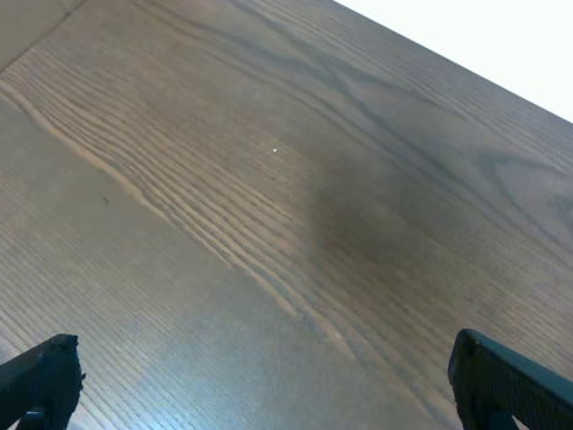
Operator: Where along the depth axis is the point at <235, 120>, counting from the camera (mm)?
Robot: That's 438 mm.
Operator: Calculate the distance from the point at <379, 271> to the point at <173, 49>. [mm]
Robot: Looks like 356 mm.
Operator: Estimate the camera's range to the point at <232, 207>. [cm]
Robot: I'd say 40.0 cm.
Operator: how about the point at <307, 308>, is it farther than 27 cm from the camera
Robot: yes
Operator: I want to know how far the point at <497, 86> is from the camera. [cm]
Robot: Roughly 47.2 cm from the viewpoint.
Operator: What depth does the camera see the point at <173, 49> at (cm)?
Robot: Somewhere near 46.9 cm.
